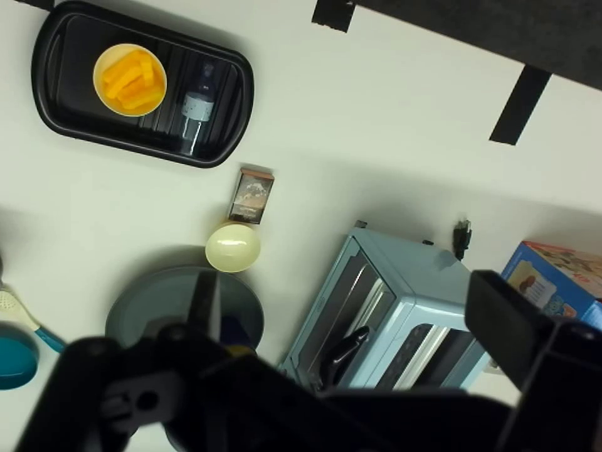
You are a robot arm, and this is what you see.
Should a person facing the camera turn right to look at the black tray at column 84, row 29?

yes

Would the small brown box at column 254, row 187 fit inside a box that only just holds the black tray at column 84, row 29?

yes

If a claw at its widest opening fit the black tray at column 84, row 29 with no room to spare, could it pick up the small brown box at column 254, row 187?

yes

